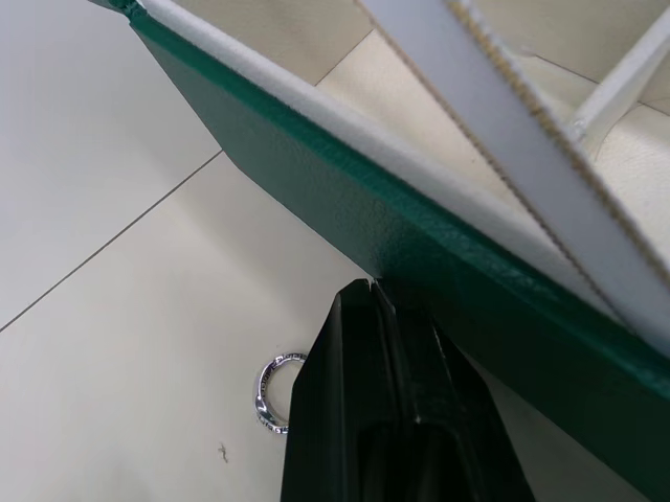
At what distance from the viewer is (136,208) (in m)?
0.147

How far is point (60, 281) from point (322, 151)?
0.419 ft

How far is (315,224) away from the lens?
4.43 inches

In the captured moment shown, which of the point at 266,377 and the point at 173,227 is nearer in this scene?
the point at 266,377

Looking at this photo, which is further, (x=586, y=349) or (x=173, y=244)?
(x=173, y=244)

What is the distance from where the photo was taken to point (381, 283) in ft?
0.278

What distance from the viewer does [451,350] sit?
0.224ft

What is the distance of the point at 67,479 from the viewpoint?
0.117 meters

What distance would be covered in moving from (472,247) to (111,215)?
137 mm

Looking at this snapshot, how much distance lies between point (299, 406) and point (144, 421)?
0.076 meters

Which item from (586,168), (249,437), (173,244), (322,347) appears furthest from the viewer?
(173,244)

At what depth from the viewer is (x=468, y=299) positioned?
6.5 cm

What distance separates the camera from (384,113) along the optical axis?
0.463 ft

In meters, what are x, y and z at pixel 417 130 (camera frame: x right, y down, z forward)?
(0.028, -0.040, 0.136)

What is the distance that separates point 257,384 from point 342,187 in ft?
0.229

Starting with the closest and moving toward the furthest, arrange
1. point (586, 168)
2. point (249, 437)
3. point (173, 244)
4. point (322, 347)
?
1. point (586, 168)
2. point (322, 347)
3. point (249, 437)
4. point (173, 244)

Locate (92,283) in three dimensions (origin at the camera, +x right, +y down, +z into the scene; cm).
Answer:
(-8.3, 1.1, 13.9)

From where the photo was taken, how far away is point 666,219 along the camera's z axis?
111 millimetres

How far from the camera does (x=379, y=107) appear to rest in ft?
0.467

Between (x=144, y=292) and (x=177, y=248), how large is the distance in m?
0.017

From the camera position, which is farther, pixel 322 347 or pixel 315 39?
pixel 315 39

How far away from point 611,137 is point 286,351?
0.373ft

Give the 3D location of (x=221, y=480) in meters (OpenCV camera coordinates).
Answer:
(-0.030, 0.060, 0.107)
